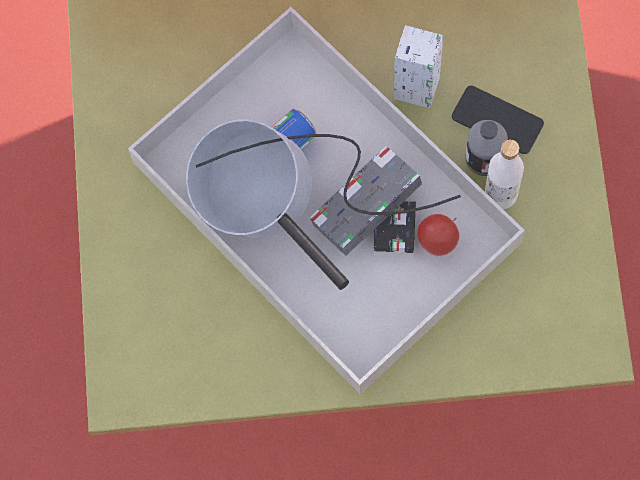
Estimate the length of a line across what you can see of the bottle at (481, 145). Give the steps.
Real size ≈ 5.6 cm
Opposite edges: (468, 138), (496, 153)
Apparent size = √((496 - 468)² + (153 - 138)²) = 32 px
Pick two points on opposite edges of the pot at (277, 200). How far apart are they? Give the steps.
Real size ≈ 16.7 cm
Opposite edges: (260, 237), (302, 152)
Apparent size = √((302 - 260)² + (237 - 152)²) = 95 px
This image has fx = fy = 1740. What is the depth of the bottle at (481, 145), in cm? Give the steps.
Depth = focal length · real size / apparent size = 1740 · 5.6 / 32 = 304.5 cm
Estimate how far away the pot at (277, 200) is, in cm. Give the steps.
Depth = focal length · real size / apparent size = 1740 · 16.7 / 95 = 305.9 cm
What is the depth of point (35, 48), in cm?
402.0
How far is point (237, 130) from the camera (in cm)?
307.2
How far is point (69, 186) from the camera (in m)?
3.913
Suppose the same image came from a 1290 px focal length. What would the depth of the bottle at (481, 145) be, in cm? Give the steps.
Depth = focal length · real size / apparent size = 1290 · 5.6 / 32 = 225.7 cm
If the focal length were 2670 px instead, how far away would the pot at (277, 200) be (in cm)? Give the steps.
Depth = focal length · real size / apparent size = 2670 · 16.7 / 95 = 469.4 cm
